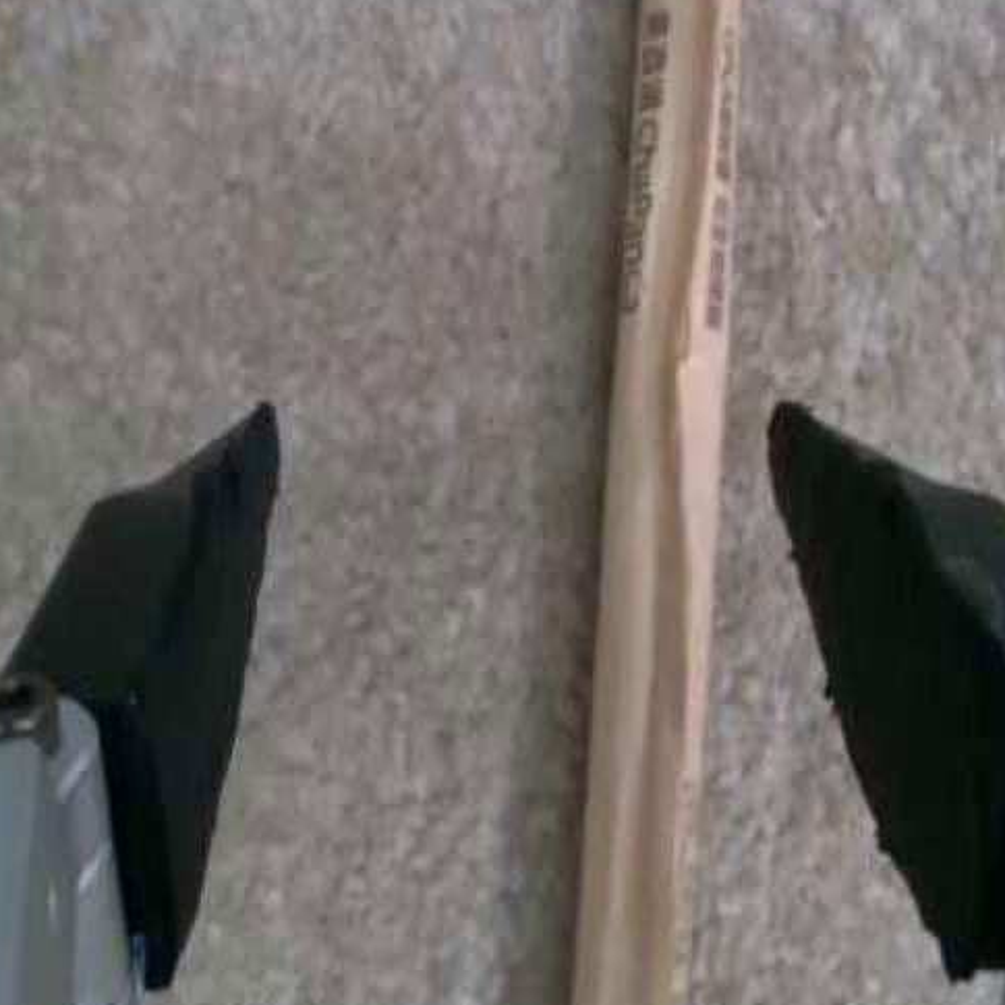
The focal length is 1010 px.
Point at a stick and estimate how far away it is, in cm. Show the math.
Position in the image: (668, 398)
Opposite edges: (610, 438), (719, 445)
Span in pixels = √((719 − 610)² + (445 − 438)²) = 109 px
Physical span ≈ 1.5 cm
Distance = focal length × physical span / span in pixels = 1010 × 1.5 / 109 = 13.9 cm
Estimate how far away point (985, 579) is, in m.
0.090
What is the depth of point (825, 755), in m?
0.146
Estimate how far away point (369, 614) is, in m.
0.137
